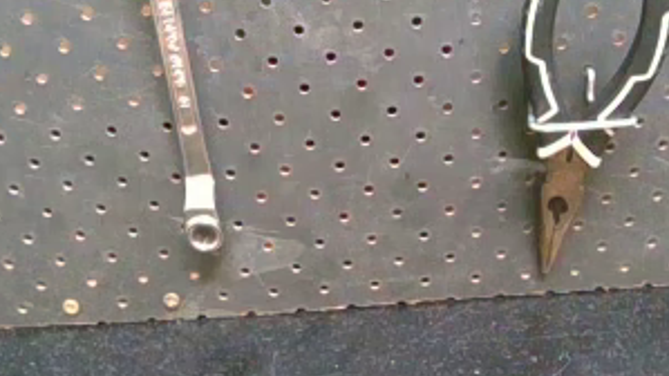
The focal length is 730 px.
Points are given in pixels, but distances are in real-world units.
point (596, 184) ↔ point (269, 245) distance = 16 cm.
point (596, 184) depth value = 35 cm.
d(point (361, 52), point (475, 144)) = 7 cm.
